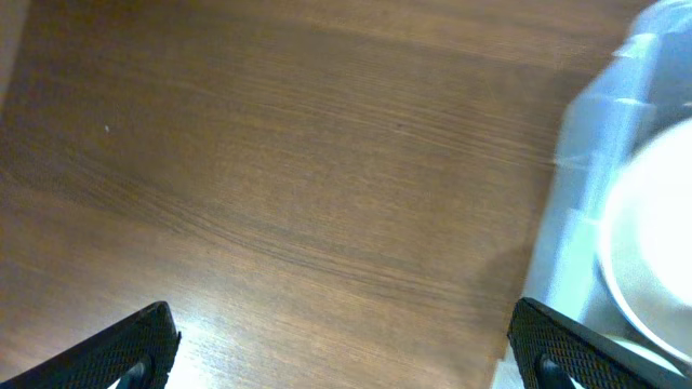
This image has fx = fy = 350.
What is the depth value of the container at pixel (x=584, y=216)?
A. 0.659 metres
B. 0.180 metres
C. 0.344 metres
C
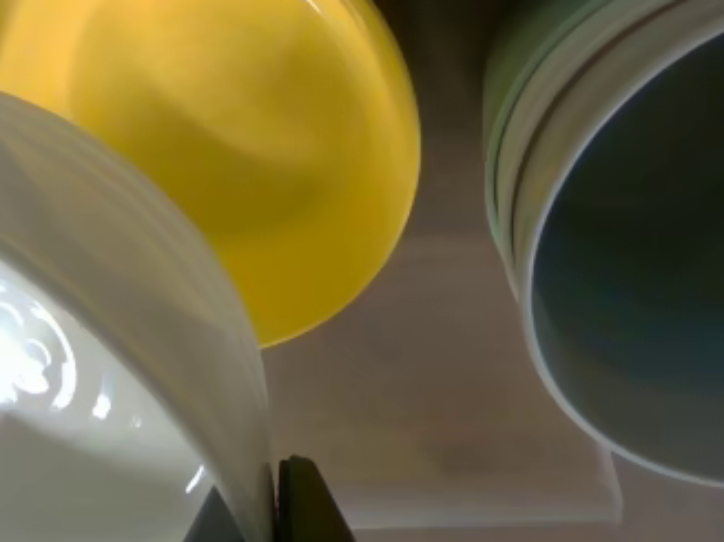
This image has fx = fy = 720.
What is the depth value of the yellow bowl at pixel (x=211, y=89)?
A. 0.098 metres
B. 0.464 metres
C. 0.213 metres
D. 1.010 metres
C
